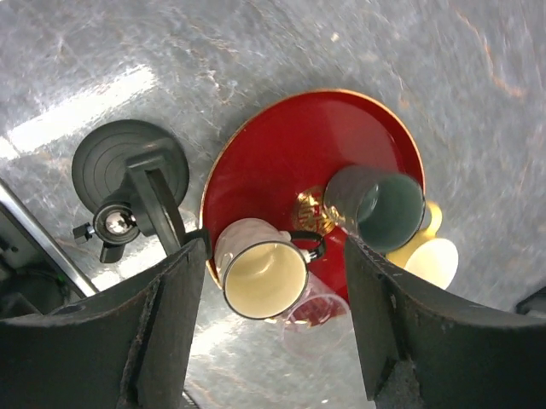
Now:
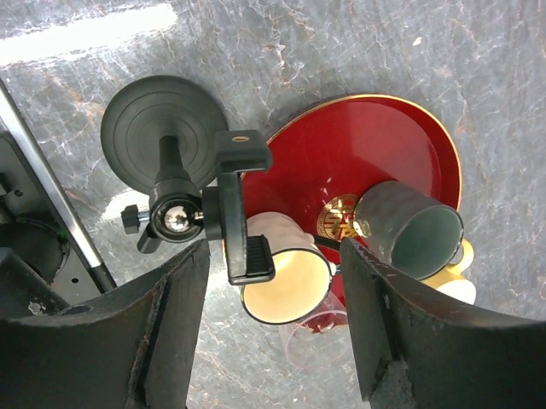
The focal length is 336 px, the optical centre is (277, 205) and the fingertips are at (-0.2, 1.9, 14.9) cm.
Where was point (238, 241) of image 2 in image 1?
[163, 227]
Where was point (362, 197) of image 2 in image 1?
[327, 186]
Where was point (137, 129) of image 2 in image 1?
[102, 171]
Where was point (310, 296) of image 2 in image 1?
[292, 288]
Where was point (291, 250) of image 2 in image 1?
[258, 244]
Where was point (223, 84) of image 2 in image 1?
[170, 116]
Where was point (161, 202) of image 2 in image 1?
[99, 212]
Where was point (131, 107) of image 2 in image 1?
[92, 153]
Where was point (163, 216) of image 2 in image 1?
[104, 224]
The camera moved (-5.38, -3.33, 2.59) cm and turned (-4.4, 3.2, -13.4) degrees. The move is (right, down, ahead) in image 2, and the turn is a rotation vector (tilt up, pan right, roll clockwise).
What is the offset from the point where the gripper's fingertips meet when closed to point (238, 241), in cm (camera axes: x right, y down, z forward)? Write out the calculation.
Match in image 1: (163, 227)
Lens distortion: small
Corrected for the turn = (163, 227) rotated by (4.4, -3.2, 13.4) degrees = (143, 172)
Parallax in x = 143 − 238 = -95 px
Pixels from centre = 143 − 277 = -134 px
Depth = (focal length × move right − pixels from centre × move ahead) / parallax = (336 × (-5.38) − (-134) × 2.59) / (-95) = (-1807.68 − (-347.06)) / (-95) = -1460.62 / (-95) = 15.4 cm
Right of the camera = (x − centre x) × depth / focal length = (238 − 277) × 15.4 / 336 = -1.8 cm
Down from the camera = (y − centre y) × depth / focal length = (241 − 205) × 15.4 / 336 = 1.6 cm
From the fingertips = (right, down, depth) − fingertips = (-1.8, 1.6, 15.4) − (-0.2, 1.9, 14.9) = (-1.6, -0.3, 0.5) cm
Between the fingers? yes
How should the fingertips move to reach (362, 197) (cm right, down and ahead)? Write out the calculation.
Match in image 1: (327, 186)
Lens distortion: small
Corrected for the turn = (327, 186) rotated by (4.4, -3.2, 13.4) degrees = (314, 170)
Parallax in x = 314 − 362 = -48 px
Pixels from centre = 314 − 277 = 37 px
Depth = (focal length × move right − pixels from centre × move ahead) / parallax = (336 × (-5.38) − 37 × 2.59) / (-48) = (-1807.68 − 95.83) / (-48) = -1903.51 / (-48) = 39.7 cm
Right of the camera = (x − centre x) × depth / focal length = (362 − 277) × 39.7 / 336 = 10.0 cm
Down from the camera = (y − centre y) × depth / focal length = (197 − 205) × 39.7 / 336 = -0.9 cm
From the fingertips = (right, down, depth) − fingertips = (10.0, -0.9, 39.7) − (-0.2, 1.9, 14.9) = (10.2, -2.8, 24.8) cm
Between the fingers? no
